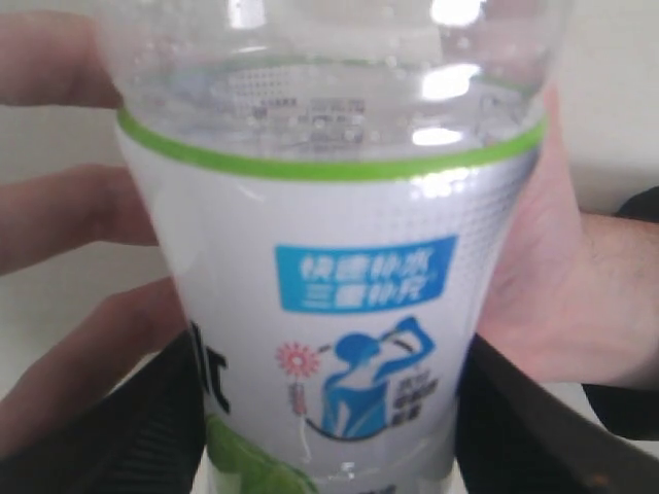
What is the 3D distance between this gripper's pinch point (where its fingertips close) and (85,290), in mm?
110

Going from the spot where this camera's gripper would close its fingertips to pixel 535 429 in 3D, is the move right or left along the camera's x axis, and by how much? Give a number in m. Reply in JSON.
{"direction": "right", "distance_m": 0.032}

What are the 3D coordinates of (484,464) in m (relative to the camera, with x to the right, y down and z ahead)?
(0.029, 0.045, 0.096)

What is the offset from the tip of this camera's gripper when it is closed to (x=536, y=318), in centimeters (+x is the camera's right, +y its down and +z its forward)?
(6.1, -0.6, 2.7)

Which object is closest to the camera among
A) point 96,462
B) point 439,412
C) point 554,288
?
point 96,462

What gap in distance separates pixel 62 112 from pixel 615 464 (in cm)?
17.7

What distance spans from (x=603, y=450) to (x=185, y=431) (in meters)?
0.072

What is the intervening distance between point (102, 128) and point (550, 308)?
154 mm

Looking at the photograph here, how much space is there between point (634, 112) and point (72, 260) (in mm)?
219

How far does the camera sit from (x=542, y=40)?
0.187 metres

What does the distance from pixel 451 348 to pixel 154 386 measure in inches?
2.12

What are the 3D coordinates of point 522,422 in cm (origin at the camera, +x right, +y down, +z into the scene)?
(3.0, 3.1, 8.0)

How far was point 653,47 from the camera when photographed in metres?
0.194

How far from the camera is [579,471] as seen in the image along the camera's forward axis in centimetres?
6.6

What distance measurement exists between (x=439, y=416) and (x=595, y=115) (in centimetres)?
15.2

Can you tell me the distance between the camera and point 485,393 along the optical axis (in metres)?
0.095

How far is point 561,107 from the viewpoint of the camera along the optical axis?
0.639 feet

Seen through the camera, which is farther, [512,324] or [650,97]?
[650,97]

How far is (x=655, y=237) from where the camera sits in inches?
6.24

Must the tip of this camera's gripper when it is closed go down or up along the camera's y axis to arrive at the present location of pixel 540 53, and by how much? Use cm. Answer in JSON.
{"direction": "up", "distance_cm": 9.6}

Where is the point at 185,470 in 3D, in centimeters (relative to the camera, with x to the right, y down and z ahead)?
(-2.8, 4.8, 10.0)

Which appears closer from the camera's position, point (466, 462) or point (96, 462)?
point (96, 462)

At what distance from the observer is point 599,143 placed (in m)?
0.201

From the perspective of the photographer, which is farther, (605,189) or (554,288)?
(605,189)

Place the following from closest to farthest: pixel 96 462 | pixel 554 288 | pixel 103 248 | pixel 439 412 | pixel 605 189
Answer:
pixel 96 462
pixel 439 412
pixel 554 288
pixel 103 248
pixel 605 189

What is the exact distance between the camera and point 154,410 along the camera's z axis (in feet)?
0.274

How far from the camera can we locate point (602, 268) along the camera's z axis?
14.9cm
